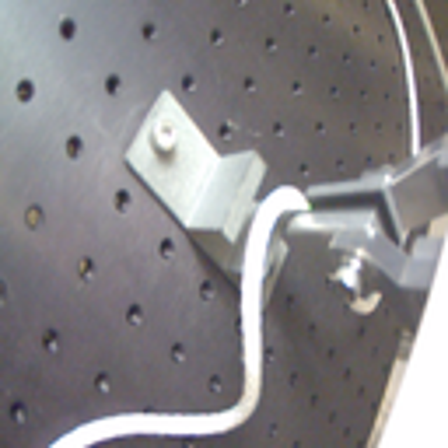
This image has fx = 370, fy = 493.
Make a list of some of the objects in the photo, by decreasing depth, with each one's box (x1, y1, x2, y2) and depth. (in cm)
- silver metal bracket: [126, 91, 287, 298]; 14.7 cm
- metal screw: [150, 119, 178, 154]; 14.1 cm

